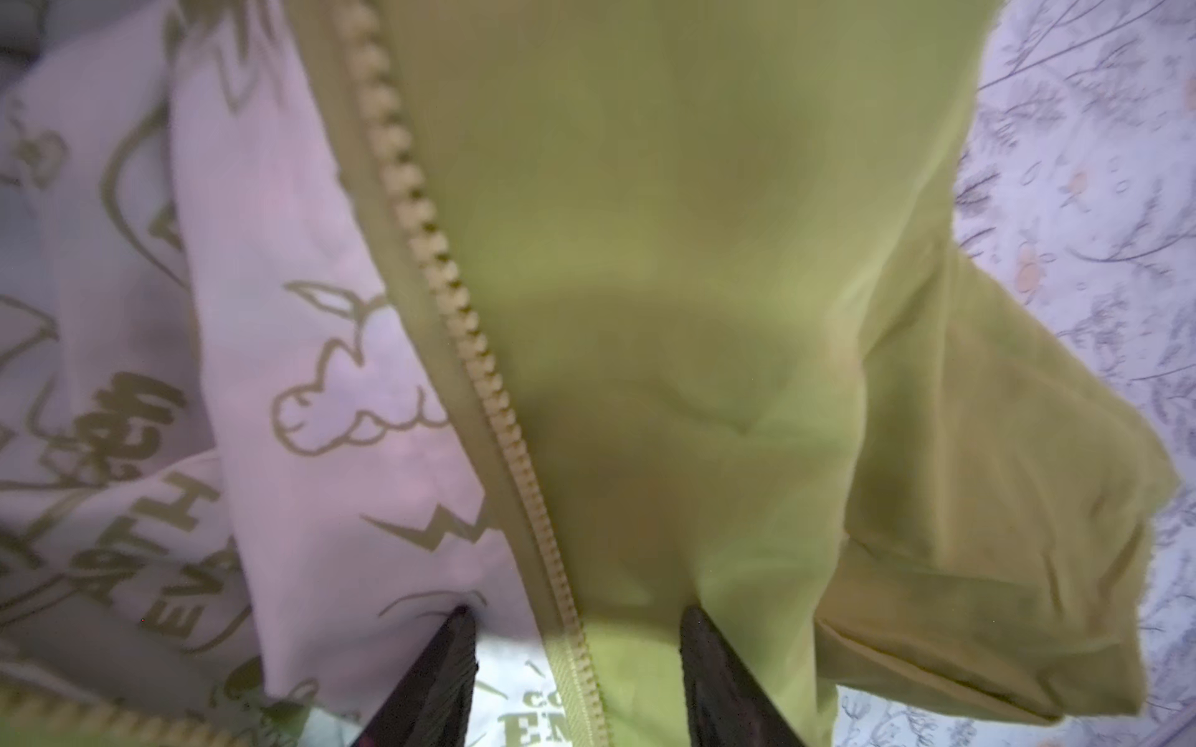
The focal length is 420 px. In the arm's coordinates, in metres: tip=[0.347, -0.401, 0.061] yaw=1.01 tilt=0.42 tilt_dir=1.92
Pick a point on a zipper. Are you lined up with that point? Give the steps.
Zipper: at (475, 351)
Spot straight below the gripper: (576, 634)
Gap right in the image ≈ -0.020 m
Gap up in the image ≈ 0.060 m
Image right, in the arm's axes = (cos(yaw), sin(yaw)) = (cos(1.01), sin(1.01)) = (0.532, 0.847)
Image up, in the arm's axes = (-sin(yaw), cos(yaw)) = (-0.847, 0.532)
Move = gap right · image right + gap up · image up = -0.020 · (0.532, 0.847) + 0.060 · (-0.847, 0.532) = (-0.061, 0.015) m
Target = tip + move = (0.347, -0.401) + (-0.061, 0.015) = (0.286, -0.386) m
Distance to move = √((-0.061)² + 0.015²) = 0.063 m
Lined up (within 0.02 m)? 0.063 ≥ 0.02, so no
